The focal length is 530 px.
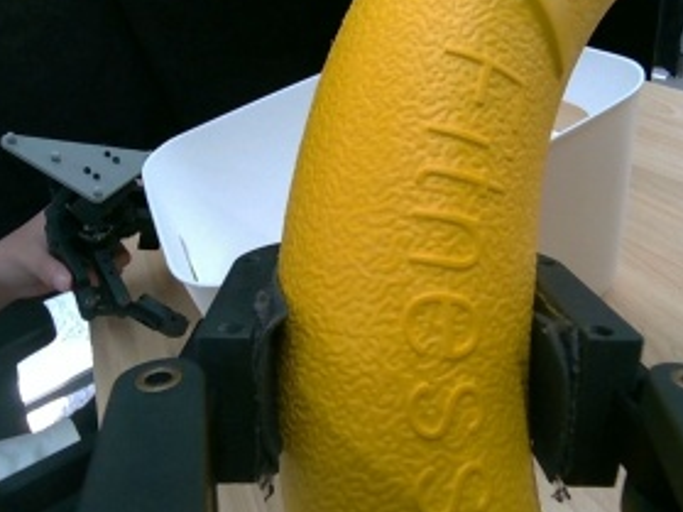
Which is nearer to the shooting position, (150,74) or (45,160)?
(45,160)

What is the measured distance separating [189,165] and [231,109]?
1068mm

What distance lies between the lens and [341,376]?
0.075 metres

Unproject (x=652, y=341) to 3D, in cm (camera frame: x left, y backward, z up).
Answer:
(-18.4, -31.1, -5.1)

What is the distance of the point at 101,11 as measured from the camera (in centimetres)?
113.7

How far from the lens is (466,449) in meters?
0.073

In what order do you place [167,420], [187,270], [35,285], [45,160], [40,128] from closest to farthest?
[167,420], [187,270], [45,160], [35,285], [40,128]

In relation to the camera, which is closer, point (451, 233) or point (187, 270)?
point (451, 233)

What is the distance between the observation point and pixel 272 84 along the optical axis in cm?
138.2

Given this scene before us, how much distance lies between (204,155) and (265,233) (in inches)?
2.90

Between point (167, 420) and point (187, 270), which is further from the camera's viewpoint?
point (187, 270)

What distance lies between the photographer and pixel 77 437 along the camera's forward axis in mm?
456

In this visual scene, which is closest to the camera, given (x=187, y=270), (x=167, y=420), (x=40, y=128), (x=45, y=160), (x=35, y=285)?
(x=167, y=420)

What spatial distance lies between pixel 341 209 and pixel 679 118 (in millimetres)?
524

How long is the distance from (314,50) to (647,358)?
126.3cm

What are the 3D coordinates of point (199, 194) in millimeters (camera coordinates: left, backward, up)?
(97, -366, 42)

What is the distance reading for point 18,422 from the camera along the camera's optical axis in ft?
1.798

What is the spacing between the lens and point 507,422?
7.6 cm

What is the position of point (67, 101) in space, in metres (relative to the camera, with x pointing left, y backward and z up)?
(0.612, -1.190, 0.344)

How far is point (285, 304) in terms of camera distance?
0.083 m

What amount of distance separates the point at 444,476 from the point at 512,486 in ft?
0.038

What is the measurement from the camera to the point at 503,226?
0.076 m

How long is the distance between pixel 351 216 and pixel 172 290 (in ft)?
1.428
